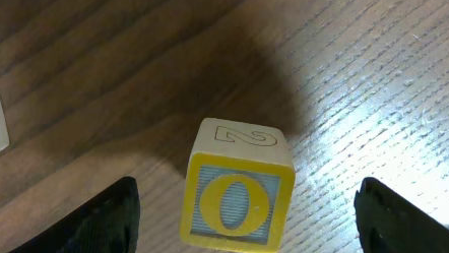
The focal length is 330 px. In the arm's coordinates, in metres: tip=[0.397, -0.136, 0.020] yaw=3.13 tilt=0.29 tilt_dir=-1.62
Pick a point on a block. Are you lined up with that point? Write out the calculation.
Block: pixel (241, 170)
Going straight down, the gripper lands at: (241, 196)
Offset right in the picture ≈ 0.000 m
Offset up in the picture ≈ 0.010 m
Picture right, in the arm's axes = (cos(yaw), sin(yaw)) = (cos(3.13), sin(3.13)) = (-1.000, 0.012)
Picture up, in the arm's axes = (-sin(yaw), cos(yaw)) = (-0.012, -1.000)
Move = offset right * picture right + offset up * picture up = 0.000 * (-1.000, 0.012) + 0.010 * (-0.012, -1.000) = (0.000, -0.010) m
Target = tip + move = (0.397, -0.136) + (0.000, -0.010) = (0.397, -0.146) m
Length of the move = sqrt(0.000^2 + (-0.010)^2) = 0.010 m
Lined up (within 0.02 m)? 0.010 < 0.02, so yes
